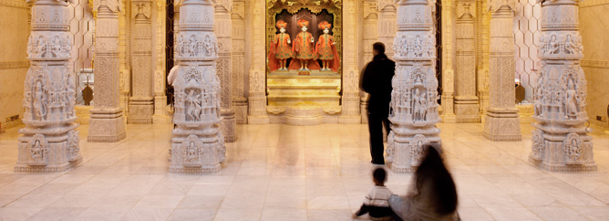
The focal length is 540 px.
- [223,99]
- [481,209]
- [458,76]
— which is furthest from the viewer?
[458,76]

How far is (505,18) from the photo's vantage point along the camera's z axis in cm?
1073

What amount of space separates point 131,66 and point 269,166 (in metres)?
7.37

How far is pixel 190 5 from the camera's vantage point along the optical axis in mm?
7902

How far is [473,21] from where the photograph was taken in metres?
14.1

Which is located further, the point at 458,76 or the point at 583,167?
the point at 458,76

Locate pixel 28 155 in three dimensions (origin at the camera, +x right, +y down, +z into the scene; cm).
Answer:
(-404, 66, 792)

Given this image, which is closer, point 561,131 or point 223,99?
point 561,131

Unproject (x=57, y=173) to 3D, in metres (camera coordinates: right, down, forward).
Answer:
(-3.60, 0.91, 7.89)

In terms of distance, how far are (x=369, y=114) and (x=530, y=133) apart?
18.0 ft

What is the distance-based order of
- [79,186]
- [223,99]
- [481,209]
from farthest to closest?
[223,99]
[79,186]
[481,209]

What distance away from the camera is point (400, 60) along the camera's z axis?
7.90 meters

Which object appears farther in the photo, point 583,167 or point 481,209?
point 583,167

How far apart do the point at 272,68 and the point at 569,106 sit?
9879mm

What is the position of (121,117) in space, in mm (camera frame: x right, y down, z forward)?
(-3844, 144, 11367)

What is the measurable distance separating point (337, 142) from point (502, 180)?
4.07 metres

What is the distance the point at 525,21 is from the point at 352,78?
4815mm

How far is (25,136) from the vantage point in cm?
809

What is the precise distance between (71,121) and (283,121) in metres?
6.70

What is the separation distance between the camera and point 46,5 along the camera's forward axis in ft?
26.5

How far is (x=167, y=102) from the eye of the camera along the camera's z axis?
568 inches

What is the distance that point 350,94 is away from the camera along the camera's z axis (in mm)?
14336

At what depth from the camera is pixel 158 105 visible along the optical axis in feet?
46.0
